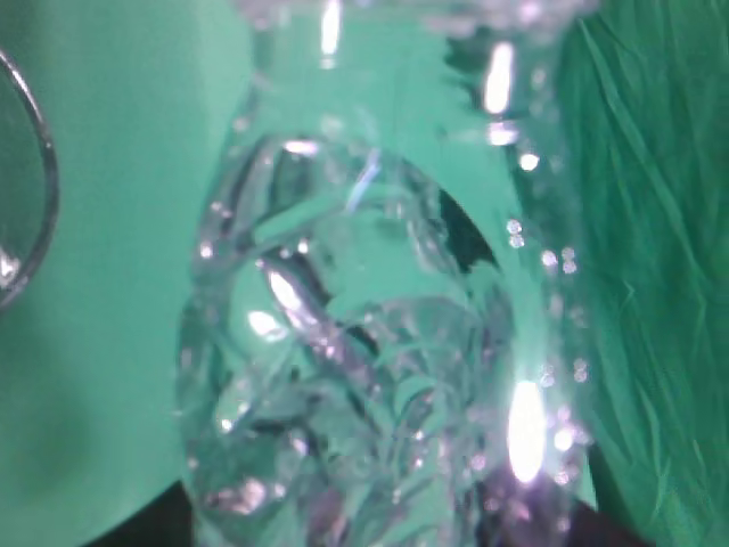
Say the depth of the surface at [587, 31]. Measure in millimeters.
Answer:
It's roughly 372 millimeters from the lens.
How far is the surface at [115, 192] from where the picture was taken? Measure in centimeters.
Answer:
I'd estimate 21.2 centimeters.
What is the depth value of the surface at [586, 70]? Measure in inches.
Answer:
That's 14.8 inches.
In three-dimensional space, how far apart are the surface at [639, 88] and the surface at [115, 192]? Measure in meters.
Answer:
Roughly 0.317 meters in a straight line.
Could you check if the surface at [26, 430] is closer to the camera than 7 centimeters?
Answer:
No.
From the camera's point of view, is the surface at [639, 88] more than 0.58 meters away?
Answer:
No.
